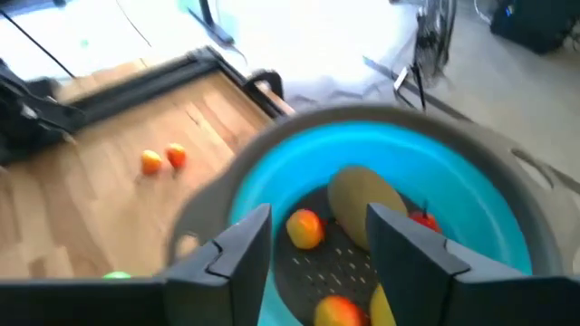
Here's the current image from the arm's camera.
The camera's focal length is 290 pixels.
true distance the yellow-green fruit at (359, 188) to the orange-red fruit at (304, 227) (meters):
0.051
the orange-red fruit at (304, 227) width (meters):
0.030
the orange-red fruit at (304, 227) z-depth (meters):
0.227
